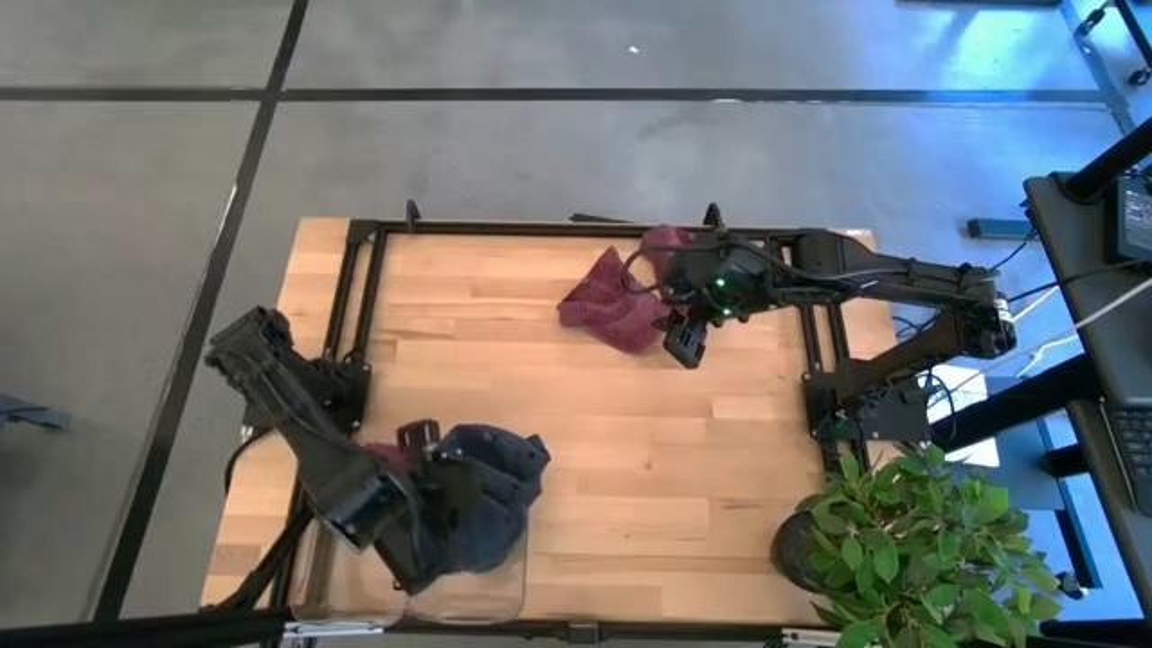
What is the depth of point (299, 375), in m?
0.817
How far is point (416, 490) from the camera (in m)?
0.652
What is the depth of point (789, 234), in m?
0.639
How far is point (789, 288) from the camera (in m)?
0.611
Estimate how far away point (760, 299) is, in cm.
66.3
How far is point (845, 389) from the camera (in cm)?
91.4
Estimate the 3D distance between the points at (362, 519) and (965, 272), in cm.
70.8
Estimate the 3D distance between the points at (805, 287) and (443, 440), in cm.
47.0
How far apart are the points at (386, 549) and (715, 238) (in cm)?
47.6
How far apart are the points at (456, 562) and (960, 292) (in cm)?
64.8
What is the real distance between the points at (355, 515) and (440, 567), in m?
0.107
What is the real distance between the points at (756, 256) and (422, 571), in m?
0.472
